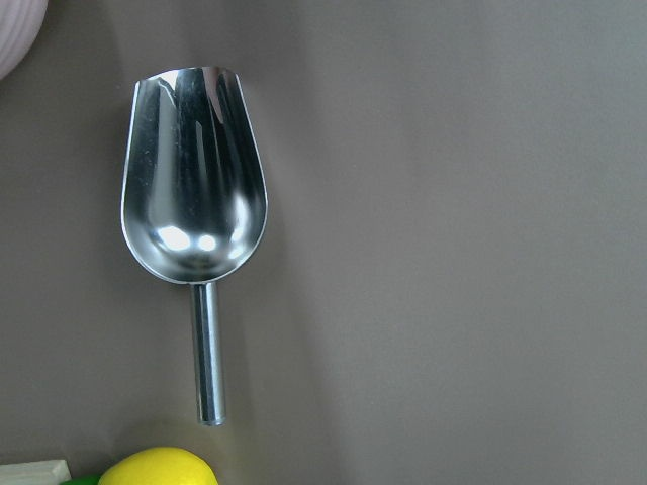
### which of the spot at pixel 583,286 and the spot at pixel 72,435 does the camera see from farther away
the spot at pixel 72,435

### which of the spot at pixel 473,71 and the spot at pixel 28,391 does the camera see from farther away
the spot at pixel 28,391

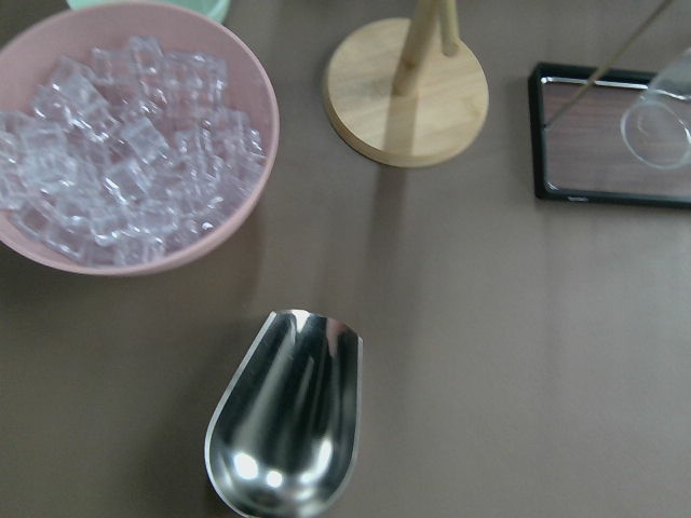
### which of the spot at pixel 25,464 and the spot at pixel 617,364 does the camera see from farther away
the spot at pixel 617,364

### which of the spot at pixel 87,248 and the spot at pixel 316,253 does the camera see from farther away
the spot at pixel 316,253

